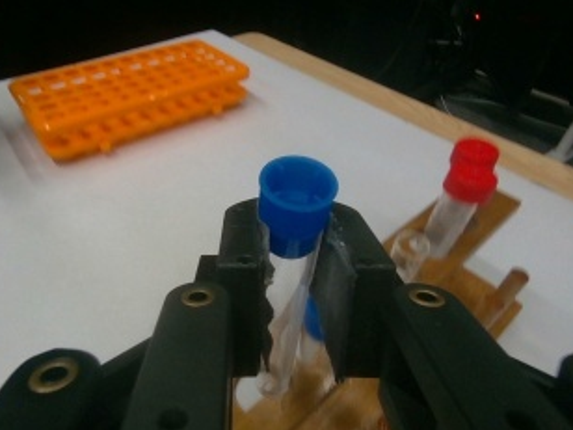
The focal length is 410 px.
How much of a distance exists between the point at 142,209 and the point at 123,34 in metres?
0.932

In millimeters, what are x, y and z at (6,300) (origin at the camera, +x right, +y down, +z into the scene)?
(-197, 60, 266)

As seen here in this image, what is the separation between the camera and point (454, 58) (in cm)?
186.8

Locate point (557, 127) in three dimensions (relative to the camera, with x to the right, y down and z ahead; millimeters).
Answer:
(1146, -373, 1825)

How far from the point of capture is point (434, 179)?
41.0cm

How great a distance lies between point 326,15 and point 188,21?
62.8 cm

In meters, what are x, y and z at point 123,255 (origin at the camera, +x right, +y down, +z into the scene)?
(-0.127, 0.032, 0.305)

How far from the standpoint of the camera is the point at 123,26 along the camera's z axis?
3.473 ft

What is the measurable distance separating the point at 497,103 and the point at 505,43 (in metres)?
0.273

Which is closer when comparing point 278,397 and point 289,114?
point 278,397

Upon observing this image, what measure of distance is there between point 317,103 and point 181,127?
175 mm

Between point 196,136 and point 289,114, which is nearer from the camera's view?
point 196,136

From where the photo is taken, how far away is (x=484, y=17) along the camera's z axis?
6.205 ft

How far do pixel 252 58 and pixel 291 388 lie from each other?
0.551m

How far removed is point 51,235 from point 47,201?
4.6cm

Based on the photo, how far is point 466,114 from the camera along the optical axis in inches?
73.48

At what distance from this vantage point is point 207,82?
43.6 centimetres

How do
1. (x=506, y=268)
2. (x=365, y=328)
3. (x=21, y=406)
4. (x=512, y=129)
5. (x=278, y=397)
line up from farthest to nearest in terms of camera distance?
(x=512, y=129), (x=506, y=268), (x=278, y=397), (x=365, y=328), (x=21, y=406)

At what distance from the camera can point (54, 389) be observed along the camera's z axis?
50mm

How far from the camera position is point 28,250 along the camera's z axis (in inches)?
11.82

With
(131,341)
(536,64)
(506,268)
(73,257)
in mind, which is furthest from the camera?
(536,64)

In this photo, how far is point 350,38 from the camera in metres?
1.624

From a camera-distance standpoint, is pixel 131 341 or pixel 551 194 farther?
pixel 551 194
